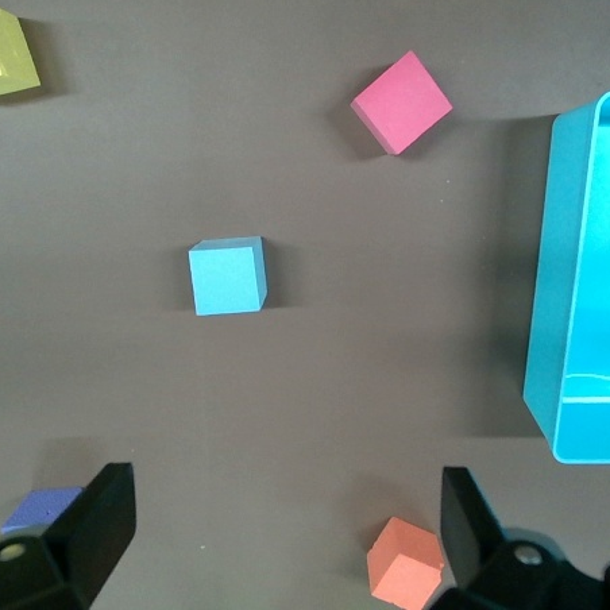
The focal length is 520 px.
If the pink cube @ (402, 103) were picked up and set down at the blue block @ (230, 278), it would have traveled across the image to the left.
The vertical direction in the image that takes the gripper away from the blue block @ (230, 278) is down.
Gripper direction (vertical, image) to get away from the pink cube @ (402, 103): down.
